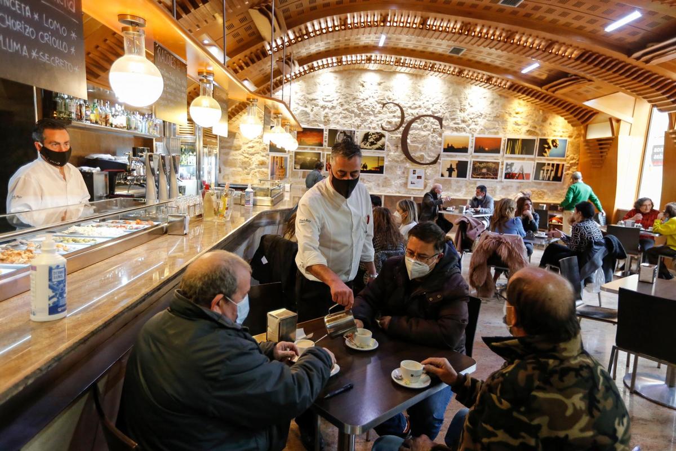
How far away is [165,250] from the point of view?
2709 millimetres

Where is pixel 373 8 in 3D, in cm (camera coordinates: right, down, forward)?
(58, -352, 670)

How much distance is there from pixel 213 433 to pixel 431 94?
11.6 m

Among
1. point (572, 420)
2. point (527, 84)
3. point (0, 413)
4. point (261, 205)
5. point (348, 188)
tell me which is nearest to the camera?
point (0, 413)

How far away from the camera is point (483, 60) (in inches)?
393

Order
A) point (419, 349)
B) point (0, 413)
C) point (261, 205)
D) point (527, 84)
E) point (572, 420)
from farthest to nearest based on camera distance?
point (527, 84), point (261, 205), point (419, 349), point (572, 420), point (0, 413)

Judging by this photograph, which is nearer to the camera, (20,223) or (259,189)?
(20,223)

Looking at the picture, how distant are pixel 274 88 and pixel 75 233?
8215 mm

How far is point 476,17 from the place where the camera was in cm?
684

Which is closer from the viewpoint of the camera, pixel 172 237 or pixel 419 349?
pixel 419 349

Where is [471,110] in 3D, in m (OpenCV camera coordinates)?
(3.82, -3.28, 11.77)

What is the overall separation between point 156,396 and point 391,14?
24.0ft

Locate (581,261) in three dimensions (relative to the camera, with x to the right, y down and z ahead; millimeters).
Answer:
(3091, 462, 5238)

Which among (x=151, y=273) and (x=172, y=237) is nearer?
(x=151, y=273)

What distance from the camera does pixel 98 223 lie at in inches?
111

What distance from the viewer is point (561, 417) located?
126 centimetres

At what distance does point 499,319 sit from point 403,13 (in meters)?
5.17

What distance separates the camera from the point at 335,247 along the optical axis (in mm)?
3008

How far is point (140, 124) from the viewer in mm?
6555

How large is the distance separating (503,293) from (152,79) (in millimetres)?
5541

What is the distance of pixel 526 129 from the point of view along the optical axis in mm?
11914

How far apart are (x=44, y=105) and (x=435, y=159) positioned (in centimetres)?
950

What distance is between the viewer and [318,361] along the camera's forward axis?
1.61 metres
